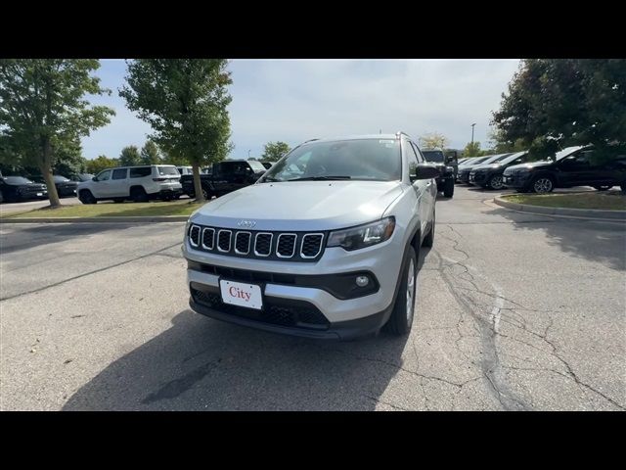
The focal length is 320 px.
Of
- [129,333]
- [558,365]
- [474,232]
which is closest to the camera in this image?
[558,365]

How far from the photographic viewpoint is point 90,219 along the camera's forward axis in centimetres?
1018

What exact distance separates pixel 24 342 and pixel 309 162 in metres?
3.29

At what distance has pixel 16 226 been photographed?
1014 centimetres

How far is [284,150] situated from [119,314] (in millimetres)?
47967

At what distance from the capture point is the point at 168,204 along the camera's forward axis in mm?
12812

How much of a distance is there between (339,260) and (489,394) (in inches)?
52.4

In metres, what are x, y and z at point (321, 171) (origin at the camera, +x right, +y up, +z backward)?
(0.09, 0.66, -3.33)

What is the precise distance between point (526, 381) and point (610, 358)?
801mm

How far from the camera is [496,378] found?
2.23m

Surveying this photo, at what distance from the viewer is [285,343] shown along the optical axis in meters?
2.76

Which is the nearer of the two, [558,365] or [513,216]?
[558,365]

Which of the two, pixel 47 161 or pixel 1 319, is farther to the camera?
pixel 47 161

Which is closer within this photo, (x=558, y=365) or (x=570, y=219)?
(x=558, y=365)

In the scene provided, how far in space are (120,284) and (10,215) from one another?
1178cm

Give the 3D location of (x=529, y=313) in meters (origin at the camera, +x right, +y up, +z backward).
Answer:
(2.14, -0.78, -3.13)

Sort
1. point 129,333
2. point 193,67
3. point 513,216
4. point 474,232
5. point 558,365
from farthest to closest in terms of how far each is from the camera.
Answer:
point 193,67 → point 513,216 → point 474,232 → point 129,333 → point 558,365

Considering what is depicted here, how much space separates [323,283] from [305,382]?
80 cm

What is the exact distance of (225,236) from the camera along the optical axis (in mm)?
2289

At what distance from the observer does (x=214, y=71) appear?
11.7m

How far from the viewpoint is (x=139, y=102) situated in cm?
1118

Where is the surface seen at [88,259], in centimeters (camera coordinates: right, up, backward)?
(-405, -45, -572)

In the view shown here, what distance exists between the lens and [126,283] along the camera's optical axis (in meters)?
4.41
